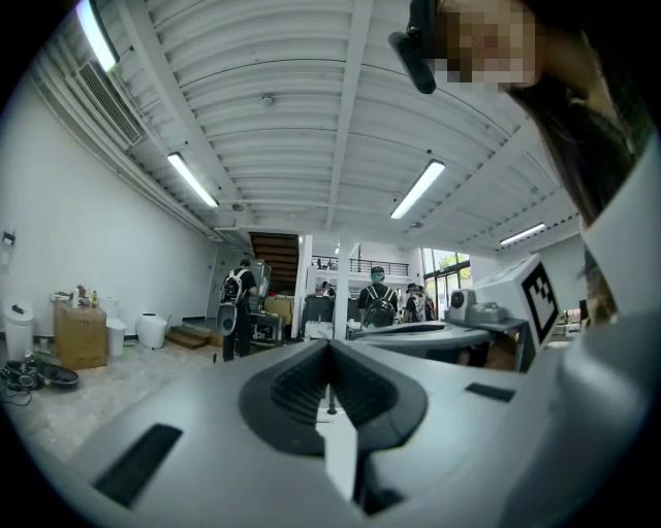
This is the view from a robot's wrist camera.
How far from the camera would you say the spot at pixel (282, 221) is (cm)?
Depth: 325.2 cm.
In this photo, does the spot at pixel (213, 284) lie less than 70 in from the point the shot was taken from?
no
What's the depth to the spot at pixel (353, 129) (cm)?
Depth: 133.6 cm.
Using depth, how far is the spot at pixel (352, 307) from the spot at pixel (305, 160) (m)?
Somewhere around 2.814 m.
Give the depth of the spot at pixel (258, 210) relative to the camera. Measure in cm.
Roughly 304.5 cm from the viewpoint.
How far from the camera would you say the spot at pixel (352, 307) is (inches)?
126.3 in.
